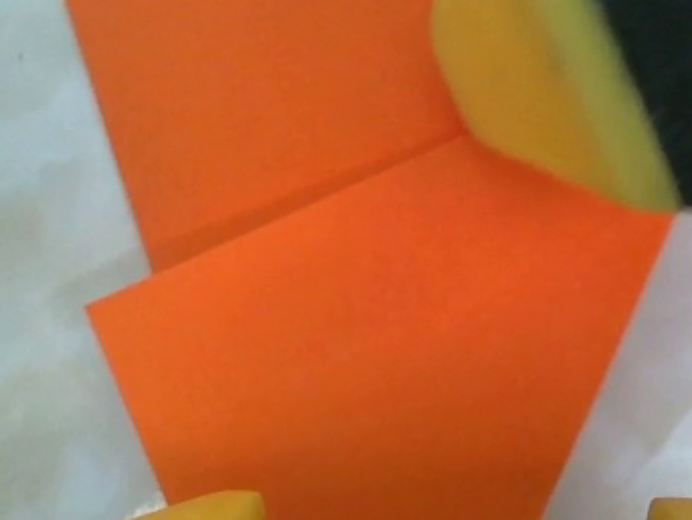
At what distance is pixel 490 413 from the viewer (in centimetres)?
12.1

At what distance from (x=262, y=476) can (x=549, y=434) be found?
1.72 inches

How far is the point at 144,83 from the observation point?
13.4 cm

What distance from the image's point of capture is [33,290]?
0.131 m

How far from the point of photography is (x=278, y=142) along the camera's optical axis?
13.1 cm

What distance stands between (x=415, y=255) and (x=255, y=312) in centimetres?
2.6

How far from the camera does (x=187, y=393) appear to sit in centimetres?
12.2

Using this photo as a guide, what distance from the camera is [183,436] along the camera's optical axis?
0.122 m

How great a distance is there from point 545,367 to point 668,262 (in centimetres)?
2.7

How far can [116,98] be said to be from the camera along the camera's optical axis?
5.27 inches

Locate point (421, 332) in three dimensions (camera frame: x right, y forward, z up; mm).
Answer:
(12, 122, -11)

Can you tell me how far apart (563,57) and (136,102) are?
0.304 feet

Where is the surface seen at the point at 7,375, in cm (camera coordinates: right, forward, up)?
(-5.1, 13.0, -1.8)

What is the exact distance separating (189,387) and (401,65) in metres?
0.061

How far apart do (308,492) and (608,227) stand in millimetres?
61

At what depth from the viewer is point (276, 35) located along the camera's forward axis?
0.436 feet

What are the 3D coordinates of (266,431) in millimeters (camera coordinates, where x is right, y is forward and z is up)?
(-11, 122, -26)

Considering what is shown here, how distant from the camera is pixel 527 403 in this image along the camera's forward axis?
121 millimetres
